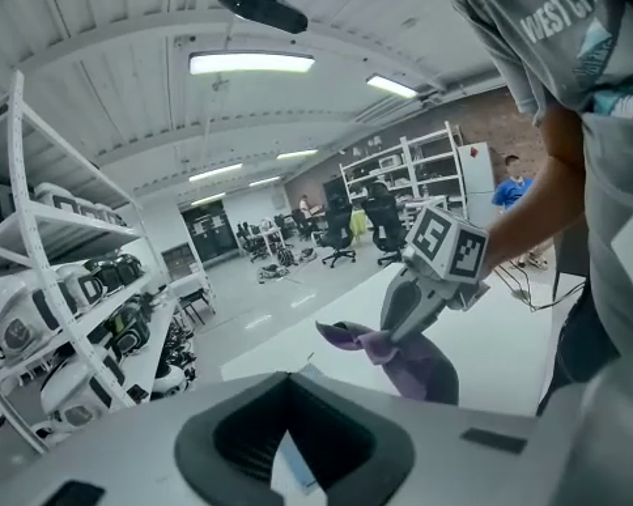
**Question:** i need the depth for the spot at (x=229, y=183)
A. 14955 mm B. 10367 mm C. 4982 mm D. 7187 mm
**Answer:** C

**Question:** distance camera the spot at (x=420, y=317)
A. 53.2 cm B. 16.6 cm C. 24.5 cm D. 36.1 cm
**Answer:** C

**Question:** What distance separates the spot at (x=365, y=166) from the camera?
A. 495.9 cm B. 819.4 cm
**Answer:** A

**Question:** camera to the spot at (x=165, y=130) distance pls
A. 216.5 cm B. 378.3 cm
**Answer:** A

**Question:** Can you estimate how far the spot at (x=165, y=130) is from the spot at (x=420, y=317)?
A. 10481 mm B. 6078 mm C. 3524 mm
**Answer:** C

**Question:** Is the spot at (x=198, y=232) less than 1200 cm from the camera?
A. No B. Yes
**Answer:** B

